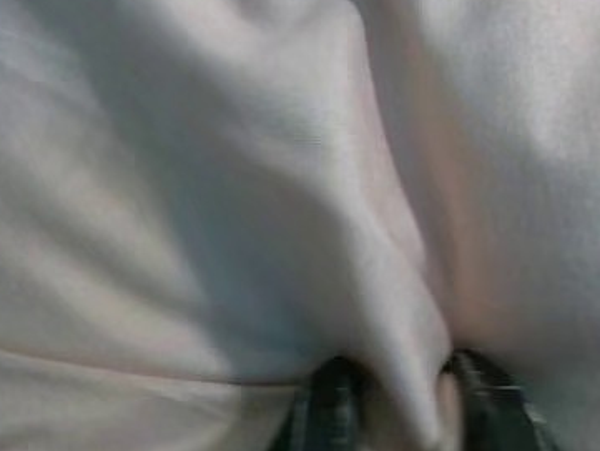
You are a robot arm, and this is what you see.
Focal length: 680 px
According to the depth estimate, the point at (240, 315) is 10.4 cm from the camera.
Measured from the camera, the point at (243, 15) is 10.0 cm away.
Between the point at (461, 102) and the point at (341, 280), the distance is 2.8 cm.
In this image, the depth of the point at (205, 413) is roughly 10.3 cm.
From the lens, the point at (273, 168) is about 9.2 cm away.
